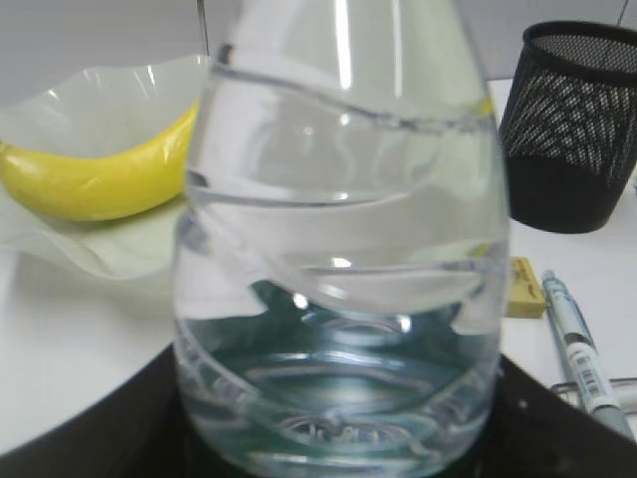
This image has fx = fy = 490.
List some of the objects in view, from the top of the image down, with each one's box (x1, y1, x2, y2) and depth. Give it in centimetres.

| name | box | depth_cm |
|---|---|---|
| black mesh pen holder | [500, 22, 637, 233] | 26.0 |
| white bowl | [0, 55, 209, 280] | 32.7 |
| yellow banana | [0, 105, 197, 221] | 27.6 |
| yellow block | [508, 257, 546, 319] | 23.4 |
| pen | [542, 271, 635, 441] | 18.3 |

